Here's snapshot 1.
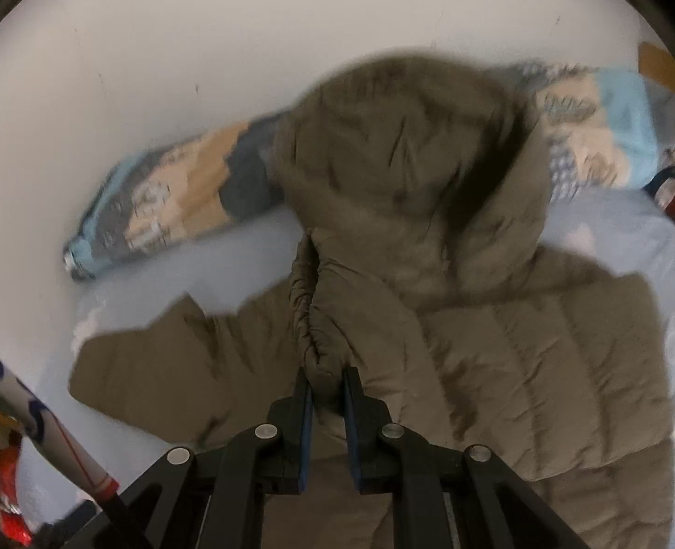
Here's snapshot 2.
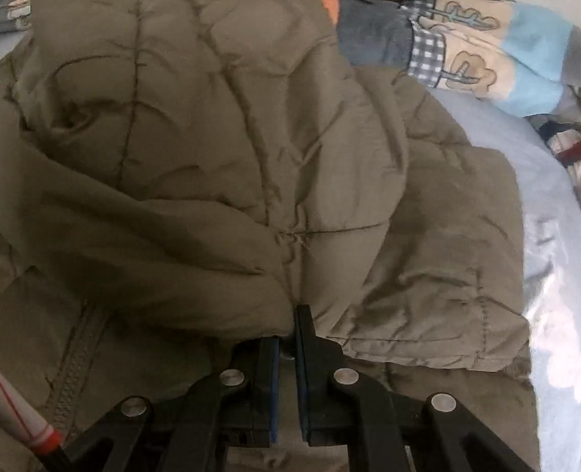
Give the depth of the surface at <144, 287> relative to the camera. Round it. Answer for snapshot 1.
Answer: It's 48 cm away.
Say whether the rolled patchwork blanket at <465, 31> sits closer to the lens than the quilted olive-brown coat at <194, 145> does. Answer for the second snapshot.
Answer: Nope.
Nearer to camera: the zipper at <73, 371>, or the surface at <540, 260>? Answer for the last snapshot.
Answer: The nearer one is the zipper at <73, 371>.
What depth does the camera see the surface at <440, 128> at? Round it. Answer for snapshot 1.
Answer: 23 cm, roughly.
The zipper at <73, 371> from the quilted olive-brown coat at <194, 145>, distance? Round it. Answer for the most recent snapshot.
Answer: About 11 cm apart.
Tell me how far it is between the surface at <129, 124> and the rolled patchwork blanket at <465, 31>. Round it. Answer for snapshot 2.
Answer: Approximately 53 cm.
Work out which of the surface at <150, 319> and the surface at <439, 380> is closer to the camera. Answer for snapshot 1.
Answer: The surface at <439, 380> is the nearer one.
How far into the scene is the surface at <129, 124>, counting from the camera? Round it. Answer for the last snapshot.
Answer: Looks like 10 cm.
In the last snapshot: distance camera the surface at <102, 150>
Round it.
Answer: The depth is 10 cm.
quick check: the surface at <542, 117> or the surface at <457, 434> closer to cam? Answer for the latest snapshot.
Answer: The surface at <457, 434> sits closer.
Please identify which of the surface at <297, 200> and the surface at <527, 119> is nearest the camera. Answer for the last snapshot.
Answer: The surface at <297, 200> is closer.
